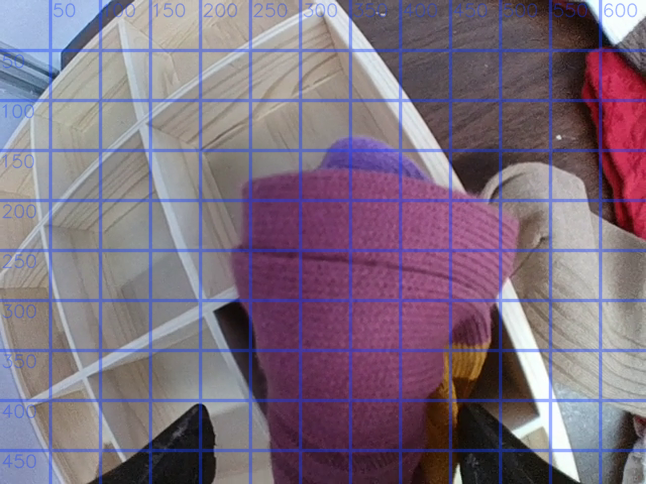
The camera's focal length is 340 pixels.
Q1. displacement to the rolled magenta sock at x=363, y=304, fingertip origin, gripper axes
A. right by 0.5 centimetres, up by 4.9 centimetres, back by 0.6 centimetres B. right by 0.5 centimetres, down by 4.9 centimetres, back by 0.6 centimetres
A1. A

